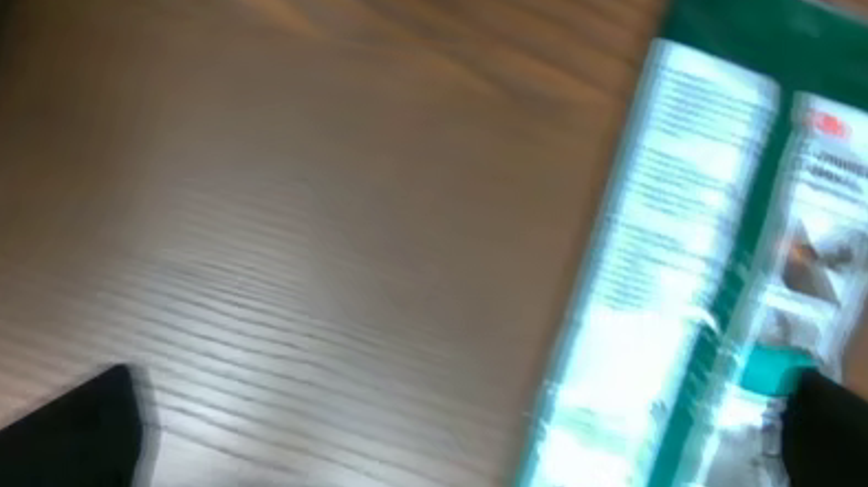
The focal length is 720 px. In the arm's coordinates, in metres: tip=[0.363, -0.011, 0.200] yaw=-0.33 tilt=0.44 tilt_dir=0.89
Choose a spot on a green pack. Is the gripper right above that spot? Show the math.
Green pack: pixel (774, 126)
Spot straight below the gripper: (371, 212)
Error right in the picture: about 0.172 m
Error up in the picture: about 0.039 m
Picture right, in the arm's axes = (cos(yaw), sin(yaw)) = (cos(-0.33), sin(-0.33)) = (0.946, -0.324)
Picture up, in the arm's axes = (-sin(yaw), cos(yaw)) = (0.324, 0.946)
Move = error right * picture right + error up * picture up = 0.172 * (0.946, -0.324) + 0.039 * (0.324, 0.946) = (0.175, -0.019) m
Goal = tip + move = (0.363, -0.011) + (0.175, -0.019) = (0.538, -0.030) m
Distance to move = sqrt(0.175^2 + (-0.019)^2) = 0.176 m
Lined up (within 0.02 m)? 0.176 >= 0.02, so no
